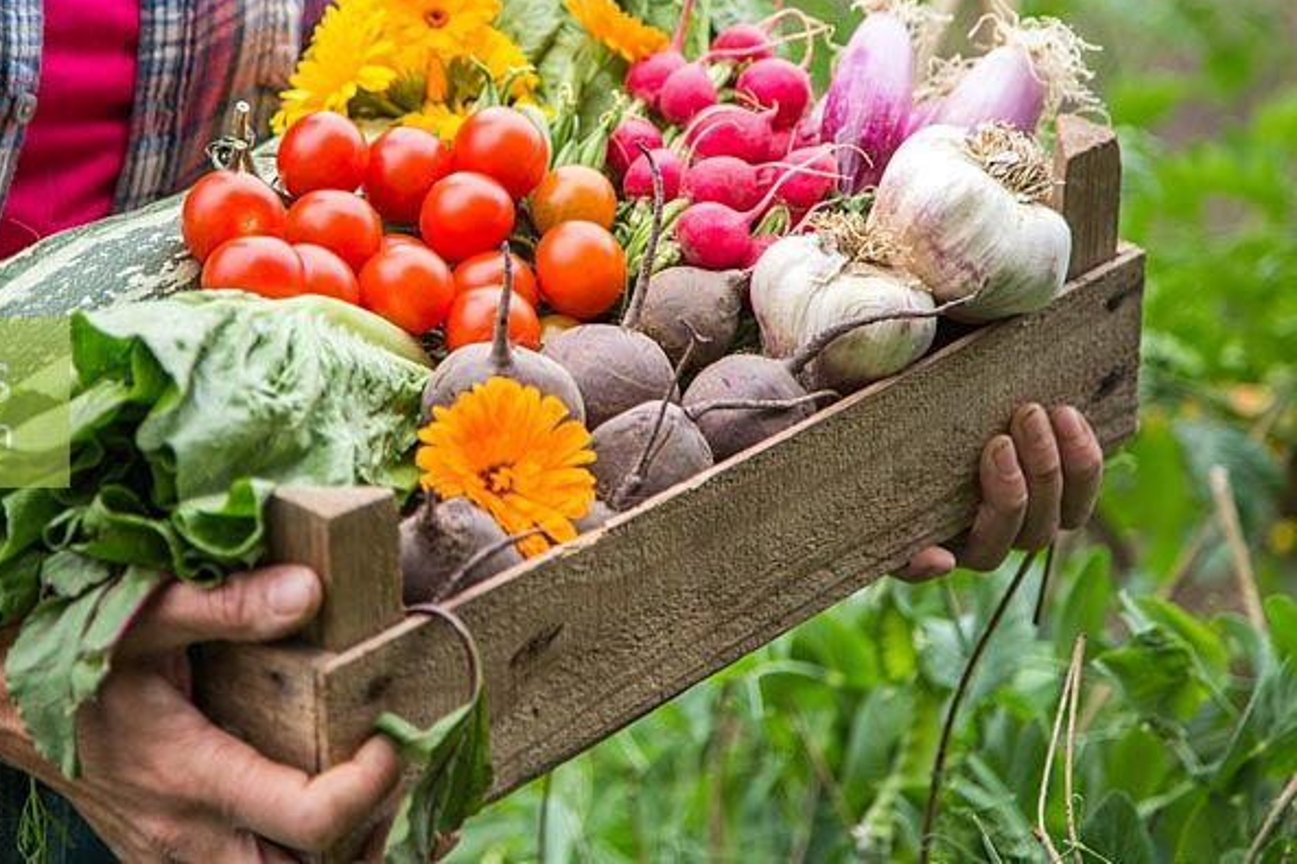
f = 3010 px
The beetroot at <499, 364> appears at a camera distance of 1.171 meters.
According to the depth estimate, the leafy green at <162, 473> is 1.107 meters from the camera.
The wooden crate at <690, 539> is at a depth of 1.218 meters.
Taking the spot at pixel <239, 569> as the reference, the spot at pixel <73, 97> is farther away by 0.327 meters.
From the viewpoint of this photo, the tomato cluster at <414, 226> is 1.359 meters away.
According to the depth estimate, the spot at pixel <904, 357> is 1.297 meters from the camera.
